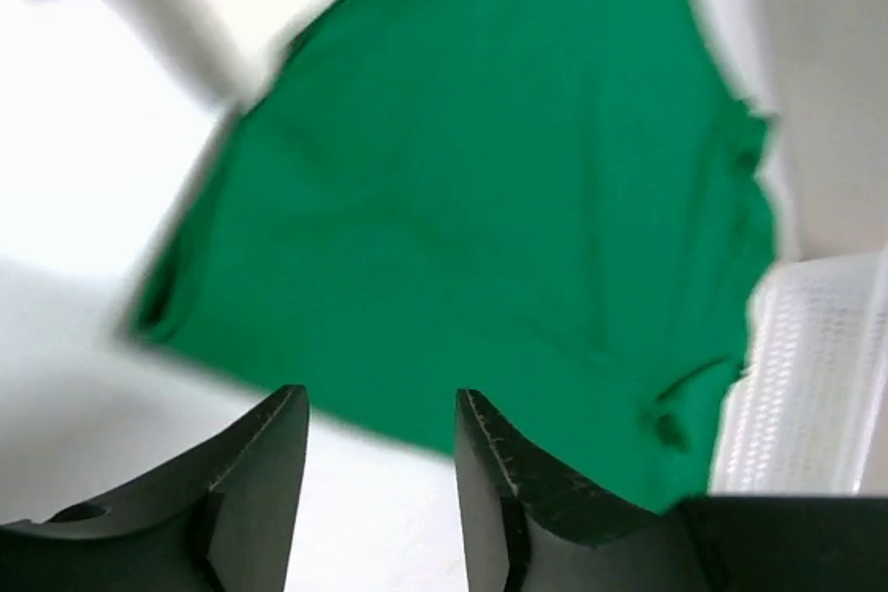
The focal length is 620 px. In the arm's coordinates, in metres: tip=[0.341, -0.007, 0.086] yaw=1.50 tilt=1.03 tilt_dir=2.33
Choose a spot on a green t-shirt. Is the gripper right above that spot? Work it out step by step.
Green t-shirt: at (508, 216)
Going straight down, the gripper lands at: (223, 349)
Offset right in the image ≈ 0.158 m
Offset up in the image ≈ 0.039 m
Image right, in the arm's axes = (cos(yaw), sin(yaw)) = (cos(1.50), sin(1.50)) = (0.071, 0.997)
Image up, in the arm's axes = (-sin(yaw), cos(yaw)) = (-0.997, 0.071)
Move = offset right · image right + offset up · image up = 0.158 · (0.071, 0.997) + 0.039 · (-0.997, 0.071) = (-0.028, 0.160) m
New position = tip + move = (0.341, -0.007) + (-0.028, 0.160) = (0.313, 0.153) m
Length of the move = √((-0.028)² + 0.160²) = 0.162 m
Lined up (within 0.02 m)? 0.162 ≥ 0.02, so no
